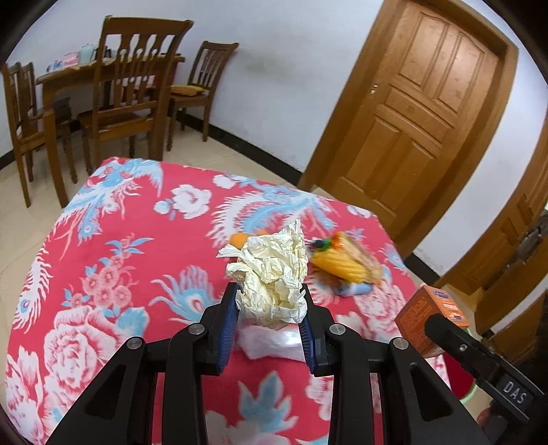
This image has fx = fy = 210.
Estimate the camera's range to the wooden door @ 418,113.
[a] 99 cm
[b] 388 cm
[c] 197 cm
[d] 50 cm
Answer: a
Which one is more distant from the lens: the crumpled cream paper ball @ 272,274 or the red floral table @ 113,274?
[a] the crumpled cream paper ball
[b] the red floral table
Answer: b
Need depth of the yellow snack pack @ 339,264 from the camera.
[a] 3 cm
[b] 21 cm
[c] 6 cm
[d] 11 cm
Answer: b
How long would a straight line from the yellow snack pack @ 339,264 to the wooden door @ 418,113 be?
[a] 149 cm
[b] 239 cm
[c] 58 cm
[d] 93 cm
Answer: a
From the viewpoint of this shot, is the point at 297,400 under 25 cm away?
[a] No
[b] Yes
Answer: b
